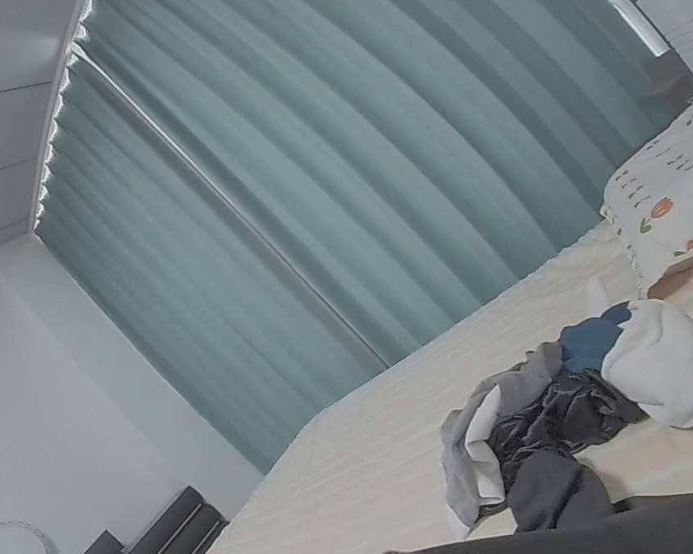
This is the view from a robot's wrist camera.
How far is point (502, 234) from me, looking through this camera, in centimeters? 168.3 centimeters
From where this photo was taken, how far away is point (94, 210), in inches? 104.3 inches
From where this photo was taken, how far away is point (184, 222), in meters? 2.350 meters
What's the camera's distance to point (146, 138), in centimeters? 222.0 centimeters
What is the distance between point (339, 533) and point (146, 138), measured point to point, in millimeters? 2227 millimeters
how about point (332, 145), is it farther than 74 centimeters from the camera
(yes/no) Yes
